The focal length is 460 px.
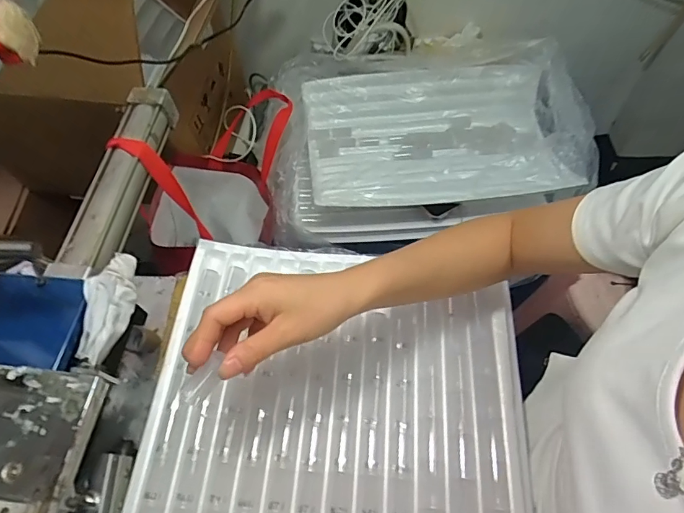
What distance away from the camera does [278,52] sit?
1.094 metres

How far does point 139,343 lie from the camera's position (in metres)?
0.599

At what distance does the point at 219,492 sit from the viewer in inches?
15.74

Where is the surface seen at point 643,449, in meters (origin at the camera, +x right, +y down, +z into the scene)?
(0.149, 0.095, 0.226)

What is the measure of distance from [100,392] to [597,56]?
1.360 m

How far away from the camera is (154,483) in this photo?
1.319 ft

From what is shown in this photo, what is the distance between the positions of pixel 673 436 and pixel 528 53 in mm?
775

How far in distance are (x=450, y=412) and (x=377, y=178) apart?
0.472 metres

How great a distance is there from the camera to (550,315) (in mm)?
844

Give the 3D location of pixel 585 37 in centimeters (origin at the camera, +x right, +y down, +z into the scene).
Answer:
(61.0, -54.9, 114.8)

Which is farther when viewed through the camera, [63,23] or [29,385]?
[63,23]

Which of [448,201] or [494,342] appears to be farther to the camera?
[448,201]

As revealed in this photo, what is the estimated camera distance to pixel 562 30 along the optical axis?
1.122 metres

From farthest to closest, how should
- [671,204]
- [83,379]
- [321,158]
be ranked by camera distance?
[321,158] → [83,379] → [671,204]

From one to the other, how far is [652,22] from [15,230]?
1597 mm

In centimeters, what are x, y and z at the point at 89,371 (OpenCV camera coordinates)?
(-20.7, 9.4, 37.5)

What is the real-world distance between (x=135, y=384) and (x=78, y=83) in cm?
51.6

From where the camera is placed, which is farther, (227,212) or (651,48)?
(651,48)

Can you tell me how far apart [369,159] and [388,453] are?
574 mm

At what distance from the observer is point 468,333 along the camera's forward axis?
18.34 inches

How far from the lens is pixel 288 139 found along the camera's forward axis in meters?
0.834

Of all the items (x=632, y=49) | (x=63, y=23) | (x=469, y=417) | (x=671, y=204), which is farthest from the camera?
(x=632, y=49)

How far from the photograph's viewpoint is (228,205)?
0.907 m
